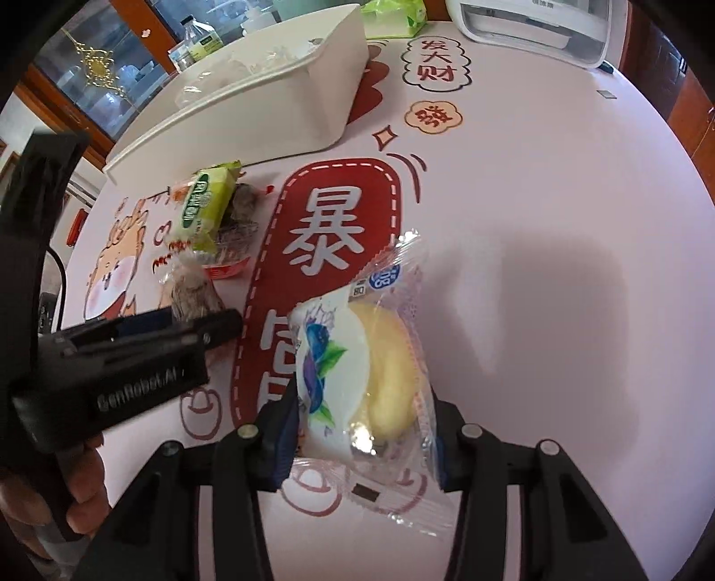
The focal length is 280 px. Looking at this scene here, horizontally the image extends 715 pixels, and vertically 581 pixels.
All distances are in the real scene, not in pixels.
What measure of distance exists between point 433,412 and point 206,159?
10.26 inches

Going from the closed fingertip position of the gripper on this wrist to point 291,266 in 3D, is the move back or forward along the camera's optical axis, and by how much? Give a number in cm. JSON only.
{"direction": "forward", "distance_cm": 3.7}

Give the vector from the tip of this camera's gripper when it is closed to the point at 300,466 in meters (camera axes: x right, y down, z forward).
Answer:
(-0.033, 0.050, 0.000)

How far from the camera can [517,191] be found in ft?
0.478

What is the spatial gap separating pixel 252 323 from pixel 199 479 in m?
0.111

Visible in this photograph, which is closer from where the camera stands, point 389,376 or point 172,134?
point 389,376

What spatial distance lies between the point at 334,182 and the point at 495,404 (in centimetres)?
17.2

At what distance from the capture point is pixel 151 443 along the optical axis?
0.156 m

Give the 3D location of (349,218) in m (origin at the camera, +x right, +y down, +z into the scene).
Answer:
(-0.006, -0.056, 0.167)

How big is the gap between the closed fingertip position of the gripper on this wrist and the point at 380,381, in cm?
5.3

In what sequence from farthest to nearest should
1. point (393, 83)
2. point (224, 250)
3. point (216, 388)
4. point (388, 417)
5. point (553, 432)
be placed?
point (393, 83) → point (224, 250) → point (216, 388) → point (553, 432) → point (388, 417)

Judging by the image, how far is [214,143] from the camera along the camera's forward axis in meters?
0.174

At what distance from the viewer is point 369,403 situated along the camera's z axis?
0.077 m

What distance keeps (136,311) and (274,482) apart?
0.787 ft

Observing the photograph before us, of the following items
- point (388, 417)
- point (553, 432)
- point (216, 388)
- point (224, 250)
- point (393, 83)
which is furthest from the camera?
point (393, 83)

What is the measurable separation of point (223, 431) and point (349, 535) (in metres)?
0.099

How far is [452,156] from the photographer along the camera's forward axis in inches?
6.46

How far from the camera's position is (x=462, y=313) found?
13.4 cm

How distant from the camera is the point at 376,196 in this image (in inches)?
6.57

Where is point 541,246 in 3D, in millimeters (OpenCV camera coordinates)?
(108, -36, 132)

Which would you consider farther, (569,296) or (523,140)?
(523,140)

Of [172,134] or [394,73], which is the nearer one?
[172,134]

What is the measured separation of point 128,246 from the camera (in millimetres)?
240

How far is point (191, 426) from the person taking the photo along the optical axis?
0.151 meters

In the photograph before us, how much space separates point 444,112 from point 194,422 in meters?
0.308

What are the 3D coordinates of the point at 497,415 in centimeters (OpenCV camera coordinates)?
(6.9, 5.4, 11.5)

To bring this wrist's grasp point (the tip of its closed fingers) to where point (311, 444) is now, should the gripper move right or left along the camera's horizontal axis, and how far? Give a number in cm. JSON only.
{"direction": "left", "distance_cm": 1.7}
